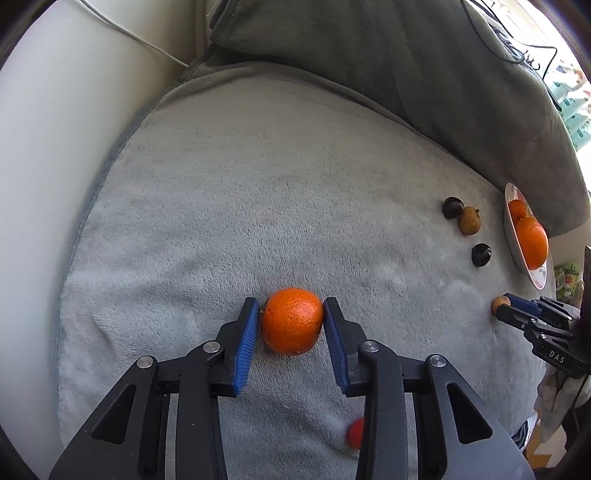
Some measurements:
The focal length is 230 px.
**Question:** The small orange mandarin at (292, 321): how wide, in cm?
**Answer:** I'd estimate 3.1 centimeters.

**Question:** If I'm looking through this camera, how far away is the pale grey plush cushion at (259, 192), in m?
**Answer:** Looks like 0.155 meters.

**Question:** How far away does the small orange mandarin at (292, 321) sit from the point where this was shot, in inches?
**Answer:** Depth: 4.1 inches.

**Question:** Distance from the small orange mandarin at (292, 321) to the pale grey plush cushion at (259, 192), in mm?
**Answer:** 92 millimeters or so.

